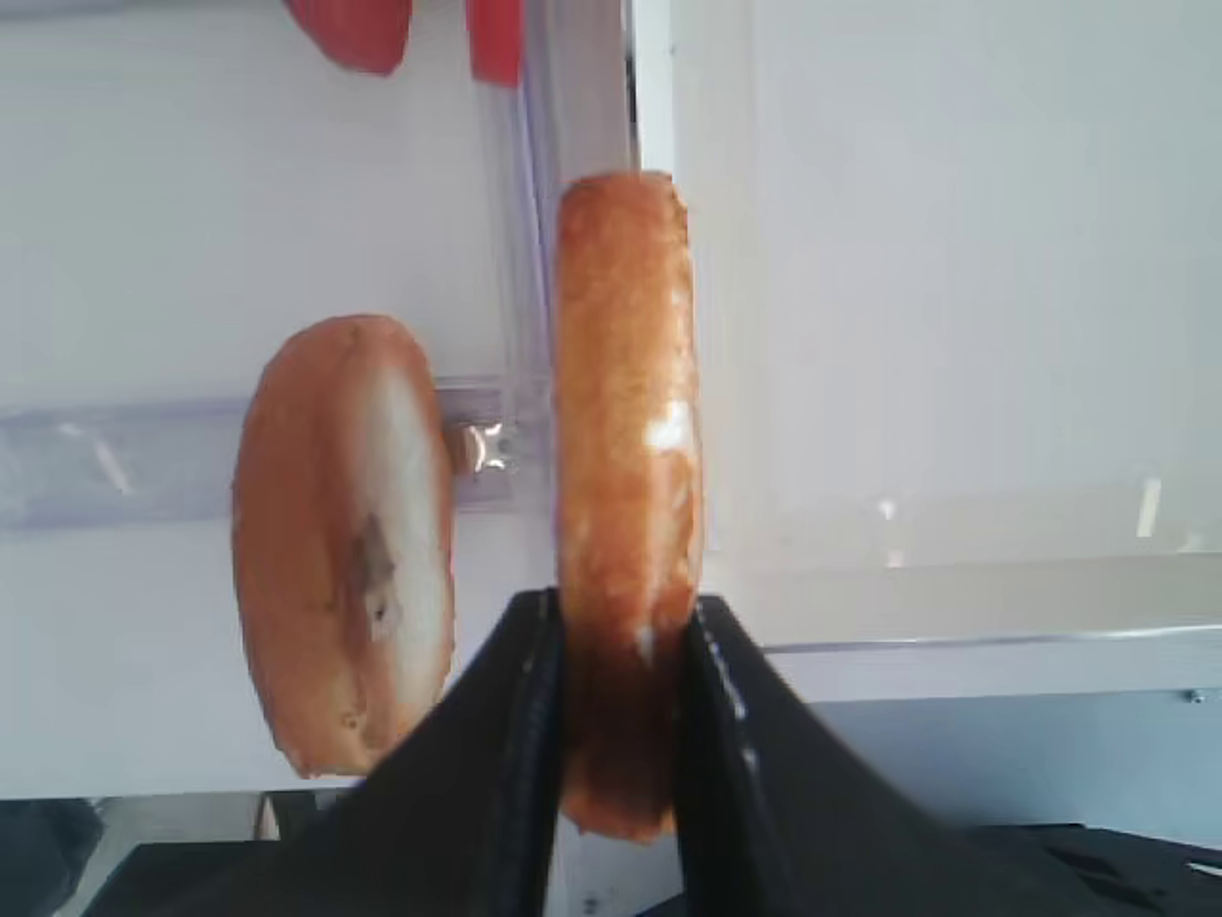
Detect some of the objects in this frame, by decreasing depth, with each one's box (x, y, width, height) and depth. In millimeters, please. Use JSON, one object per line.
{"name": "clear plastic tray", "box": [0, 4, 550, 527], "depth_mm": 231}
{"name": "red plastic object", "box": [468, 0, 57, 88], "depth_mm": 155}

